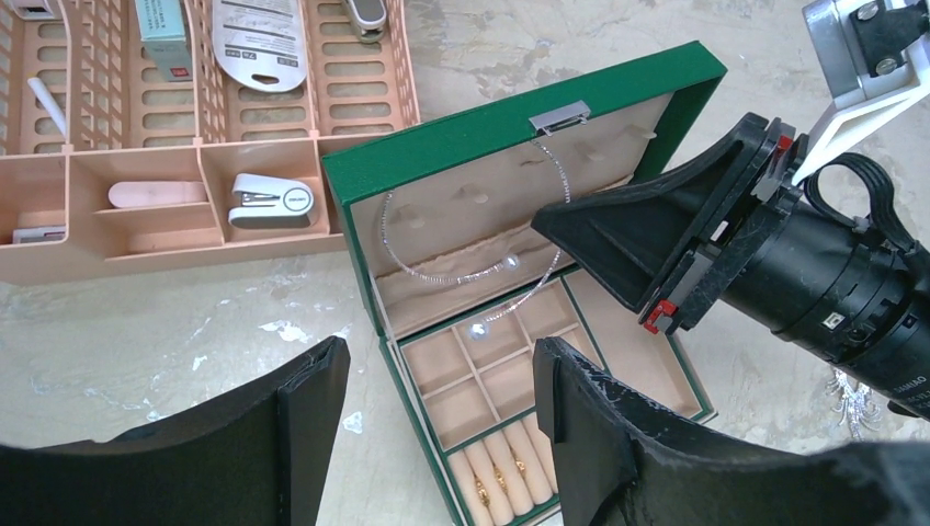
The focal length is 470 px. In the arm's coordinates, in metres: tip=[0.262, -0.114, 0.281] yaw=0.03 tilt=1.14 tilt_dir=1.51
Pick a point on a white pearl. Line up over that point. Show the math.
White pearl: at (479, 329)
Spot straight below the gripper: (407, 385)
Gap right in the picture ~ 0.056 m
Gap up in the picture ~ 0.045 m
Picture right, in the arm's axes = (cos(yaw), sin(yaw)) = (cos(0.03), sin(0.03)) = (1.000, 0.030)
Picture up, in the arm's axes = (-sin(yaw), cos(yaw)) = (-0.030, 1.000)
Move = gap right * picture right + gap up * picture up = 0.056 * (1.000, 0.030) + 0.045 * (-0.030, 1.000) = (0.055, 0.047) m
Target = tip + move = (0.262, -0.114) + (0.055, 0.047) = (0.317, -0.067) m
Distance to move = sqrt(0.055**2 + 0.047**2) = 0.072 m
Lined up before the move (within 0.02 m)? 0.072 >= 0.02, so no
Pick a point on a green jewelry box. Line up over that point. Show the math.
Green jewelry box: at (446, 229)
Spot straight below the gripper: (407, 385)
Gap right in the picture ~ 0.017 m
Gap up in the picture ~ 0.093 m
Picture right, in the arm's axes = (cos(yaw), sin(yaw)) = (cos(0.03), sin(0.03)) = (1.000, 0.030)
Picture up, in the arm's axes = (-sin(yaw), cos(yaw)) = (-0.030, 1.000)
Move = gap right * picture right + gap up * picture up = 0.017 * (1.000, 0.030) + 0.093 * (-0.030, 1.000) = (0.014, 0.094) m
Target = tip + move = (0.262, -0.114) + (0.014, 0.094) = (0.276, -0.020) m
Distance to move = sqrt(0.014**2 + 0.094**2) = 0.095 m
Lined up before the move (within 0.02 m)? 0.095 >= 0.02, so no
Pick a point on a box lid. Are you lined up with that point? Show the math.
Box lid: at (469, 175)
Spot straight below the gripper: (407, 385)
Gap right in the picture ~ 0.023 m
Gap up in the picture ~ 0.107 m
Picture right, in the arm's axes = (cos(yaw), sin(yaw)) = (cos(0.03), sin(0.03)) = (1.000, 0.030)
Picture up, in the arm's axes = (-sin(yaw), cos(yaw)) = (-0.030, 1.000)
Move = gap right * picture right + gap up * picture up = 0.023 * (1.000, 0.030) + 0.107 * (-0.030, 1.000) = (0.020, 0.108) m
Target = tip + move = (0.262, -0.114) + (0.020, 0.108) = (0.282, -0.006) m
Distance to move = sqrt(0.020**2 + 0.108**2) = 0.110 m
Lined up (within 0.02 m)? 0.110 >= 0.02, so no
